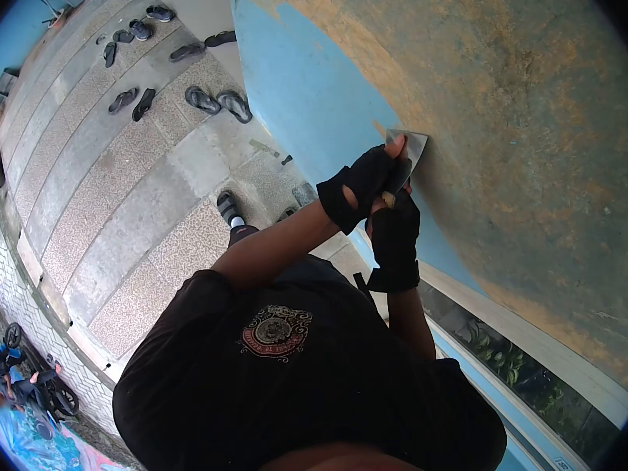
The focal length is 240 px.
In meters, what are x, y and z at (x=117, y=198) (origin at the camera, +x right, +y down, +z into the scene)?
(-1.303, -0.243, 1.200)

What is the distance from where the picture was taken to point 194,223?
4.534 feet

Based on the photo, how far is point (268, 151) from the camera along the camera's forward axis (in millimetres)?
1367

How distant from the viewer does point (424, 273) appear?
650 millimetres

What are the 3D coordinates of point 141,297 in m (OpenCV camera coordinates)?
(-1.241, 0.452, 1.381)

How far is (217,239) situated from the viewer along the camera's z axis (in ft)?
4.703

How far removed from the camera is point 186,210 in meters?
1.337

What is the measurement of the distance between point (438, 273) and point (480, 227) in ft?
1.046

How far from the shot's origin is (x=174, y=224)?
52.94 inches

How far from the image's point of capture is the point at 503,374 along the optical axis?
1.980m

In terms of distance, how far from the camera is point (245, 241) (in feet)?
1.253

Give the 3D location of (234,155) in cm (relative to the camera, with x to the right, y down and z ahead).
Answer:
(-47.7, -48.2, 134.5)

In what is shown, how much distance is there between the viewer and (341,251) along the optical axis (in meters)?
1.616

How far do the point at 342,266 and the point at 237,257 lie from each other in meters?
1.401

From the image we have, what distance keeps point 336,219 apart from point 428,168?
0.161 meters
